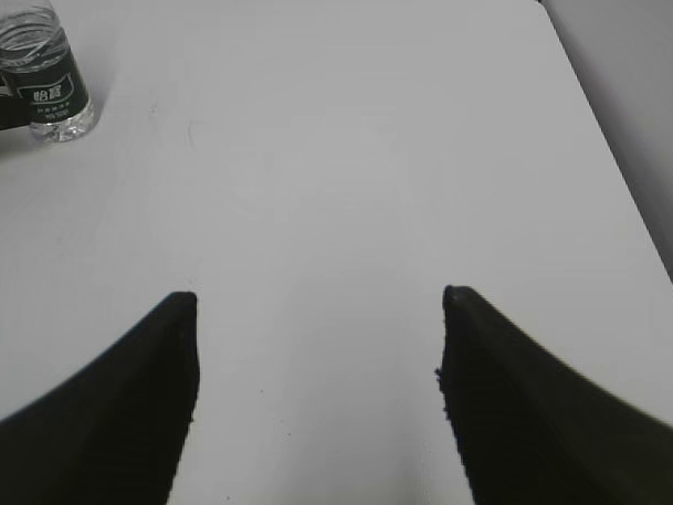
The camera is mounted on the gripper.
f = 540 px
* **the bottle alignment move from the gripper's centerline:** 0.21 m left and 0.01 m up
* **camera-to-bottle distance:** 0.43 m
